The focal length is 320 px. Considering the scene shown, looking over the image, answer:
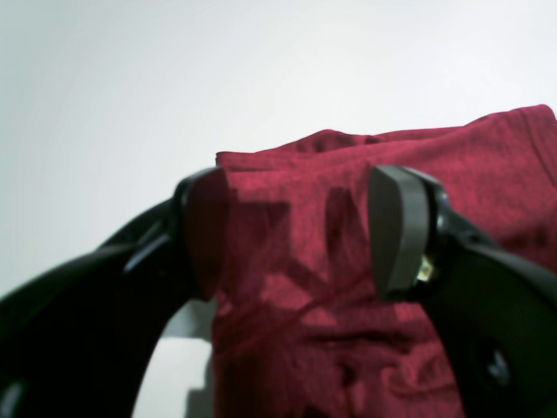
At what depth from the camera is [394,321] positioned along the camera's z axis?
0.498ft

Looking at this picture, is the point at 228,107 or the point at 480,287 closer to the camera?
the point at 480,287

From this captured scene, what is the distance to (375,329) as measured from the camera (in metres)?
0.152

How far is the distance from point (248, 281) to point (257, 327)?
0.078 ft

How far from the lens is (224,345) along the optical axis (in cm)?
16.1

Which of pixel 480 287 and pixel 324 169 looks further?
pixel 324 169

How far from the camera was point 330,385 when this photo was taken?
0.150 metres

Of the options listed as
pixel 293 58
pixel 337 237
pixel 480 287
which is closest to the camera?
pixel 480 287

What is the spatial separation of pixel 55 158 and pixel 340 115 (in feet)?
0.677

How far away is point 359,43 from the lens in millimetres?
239

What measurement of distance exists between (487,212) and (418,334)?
78 millimetres

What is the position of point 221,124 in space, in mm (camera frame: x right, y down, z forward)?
(-40, -61, 233)

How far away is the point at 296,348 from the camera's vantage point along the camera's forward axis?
0.155 m

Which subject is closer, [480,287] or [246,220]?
[480,287]

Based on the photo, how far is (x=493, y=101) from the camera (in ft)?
0.704

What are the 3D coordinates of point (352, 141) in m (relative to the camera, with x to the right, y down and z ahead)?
(0.049, -0.044, 0.204)

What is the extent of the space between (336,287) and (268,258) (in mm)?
40

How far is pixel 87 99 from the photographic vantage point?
251mm

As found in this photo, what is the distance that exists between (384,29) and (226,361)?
25.4 cm

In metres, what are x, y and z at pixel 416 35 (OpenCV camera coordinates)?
(0.107, -0.134, 0.235)

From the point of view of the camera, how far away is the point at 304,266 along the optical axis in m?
0.167

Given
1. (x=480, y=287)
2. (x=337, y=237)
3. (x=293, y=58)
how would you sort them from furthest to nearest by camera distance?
(x=293, y=58)
(x=337, y=237)
(x=480, y=287)

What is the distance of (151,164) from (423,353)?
0.207 m
